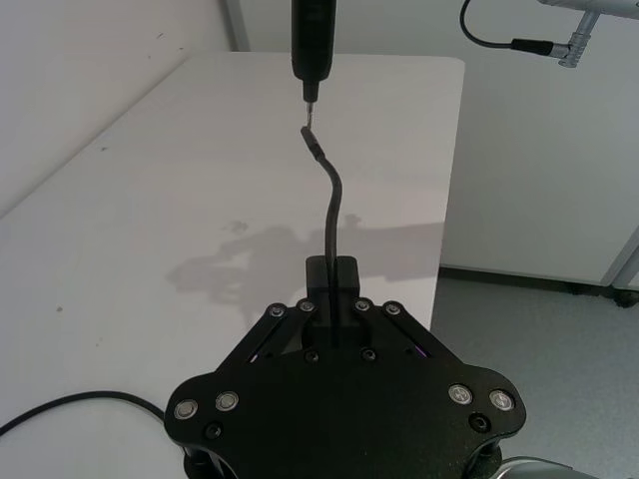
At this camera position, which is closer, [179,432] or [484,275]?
[179,432]

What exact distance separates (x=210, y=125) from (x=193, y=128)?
27mm

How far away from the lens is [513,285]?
123.1 cm

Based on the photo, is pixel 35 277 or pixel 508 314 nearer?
pixel 35 277

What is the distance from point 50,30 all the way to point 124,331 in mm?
452

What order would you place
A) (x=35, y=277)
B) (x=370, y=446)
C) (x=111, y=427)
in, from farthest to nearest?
(x=35, y=277)
(x=111, y=427)
(x=370, y=446)

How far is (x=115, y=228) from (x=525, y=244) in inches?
40.38

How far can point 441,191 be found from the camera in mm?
475

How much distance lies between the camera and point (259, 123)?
2.075 ft

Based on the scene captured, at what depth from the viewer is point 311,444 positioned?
9.2 cm

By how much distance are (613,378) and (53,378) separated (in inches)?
47.66

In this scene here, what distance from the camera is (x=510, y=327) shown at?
3.653ft

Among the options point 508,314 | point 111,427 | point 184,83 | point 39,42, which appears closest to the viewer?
point 111,427

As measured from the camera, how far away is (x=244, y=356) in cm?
12.8

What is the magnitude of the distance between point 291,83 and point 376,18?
0.802ft

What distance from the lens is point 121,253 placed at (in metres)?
0.404

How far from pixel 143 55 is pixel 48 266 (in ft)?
1.509

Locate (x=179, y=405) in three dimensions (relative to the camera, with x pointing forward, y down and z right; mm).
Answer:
(102, 43, -37)

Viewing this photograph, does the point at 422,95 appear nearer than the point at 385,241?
No

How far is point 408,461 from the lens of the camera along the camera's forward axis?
8.8 centimetres

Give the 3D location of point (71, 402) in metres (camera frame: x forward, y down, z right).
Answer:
(0.283, 0.117, -0.180)

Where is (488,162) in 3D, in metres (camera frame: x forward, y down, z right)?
(0.952, -0.193, 0.414)

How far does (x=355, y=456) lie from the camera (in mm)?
90
